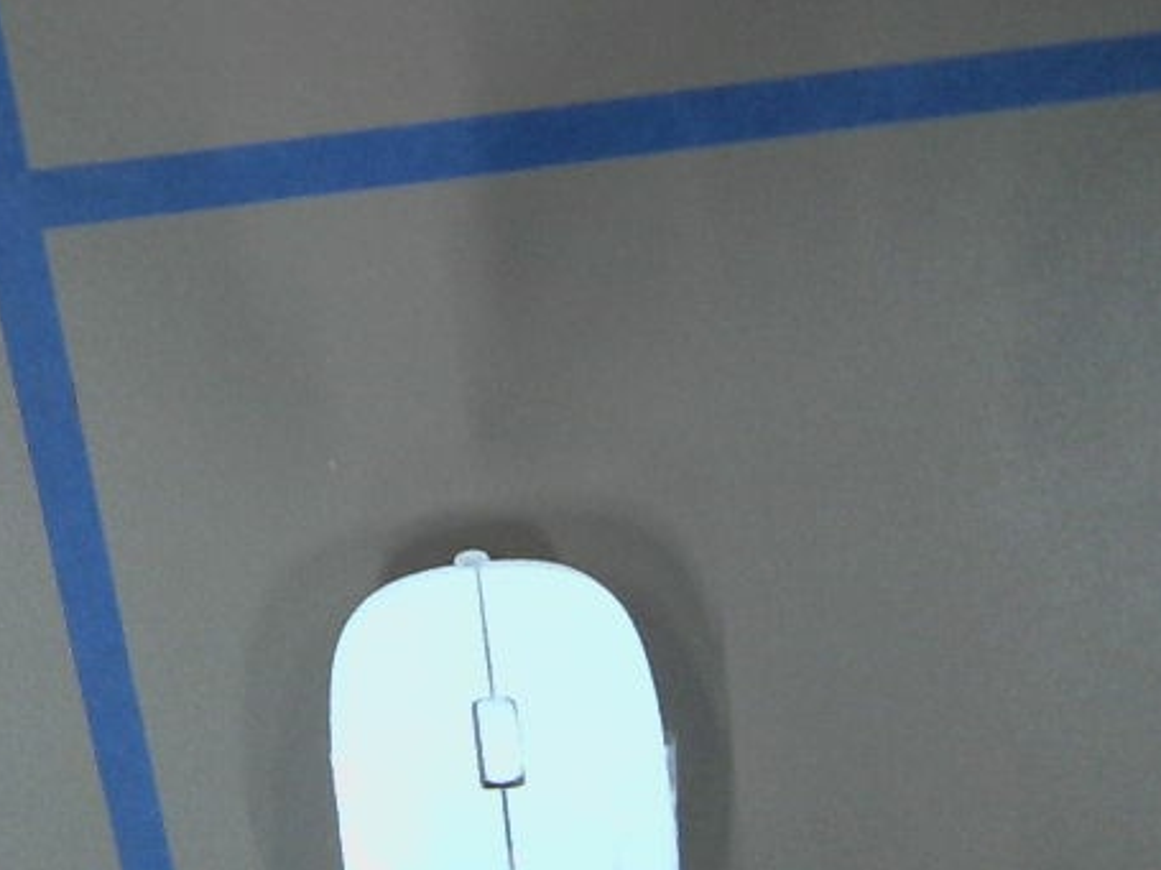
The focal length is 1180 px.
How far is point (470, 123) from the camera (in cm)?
20.0
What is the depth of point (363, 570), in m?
0.223
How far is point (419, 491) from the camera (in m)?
0.219
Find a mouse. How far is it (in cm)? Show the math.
Pixel: (496, 720)
Edges: (330, 710), (659, 710)
Size in the image = 659 - 330 = 329 px
Physical size ≈ 5.6 cm
Depth = focal length × physical size / size in the image = 1180 × 5.6 / 329 = 20.1 cm
